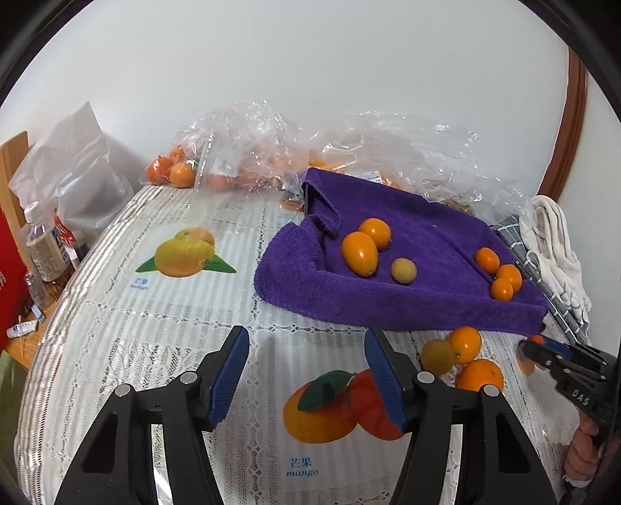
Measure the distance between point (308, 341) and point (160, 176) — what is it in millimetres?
287

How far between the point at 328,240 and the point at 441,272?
13.7 cm

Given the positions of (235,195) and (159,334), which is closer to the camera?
(159,334)

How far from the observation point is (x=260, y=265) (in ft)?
0.554

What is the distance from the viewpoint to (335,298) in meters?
0.158

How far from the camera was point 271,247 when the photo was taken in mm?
163

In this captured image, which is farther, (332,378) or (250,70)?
(250,70)

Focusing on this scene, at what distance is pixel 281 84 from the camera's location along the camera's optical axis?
304 mm

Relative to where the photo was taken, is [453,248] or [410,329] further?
[453,248]

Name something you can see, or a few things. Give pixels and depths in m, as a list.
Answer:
- purple towel-lined tray [423,307]: 0.164 m
- greenish fruit [438,357]: 0.143 m

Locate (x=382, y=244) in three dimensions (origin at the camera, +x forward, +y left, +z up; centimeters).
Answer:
(23.2, -7.6, 2.5)

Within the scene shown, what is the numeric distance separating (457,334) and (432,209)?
0.235 meters

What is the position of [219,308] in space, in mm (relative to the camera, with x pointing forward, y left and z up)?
(161, 62, -27)

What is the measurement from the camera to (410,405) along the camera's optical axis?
65mm

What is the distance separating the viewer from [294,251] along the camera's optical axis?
0.158m

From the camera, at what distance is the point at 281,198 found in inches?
11.19

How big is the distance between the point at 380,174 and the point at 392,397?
330 mm

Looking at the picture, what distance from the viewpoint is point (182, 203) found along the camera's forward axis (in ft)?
0.806
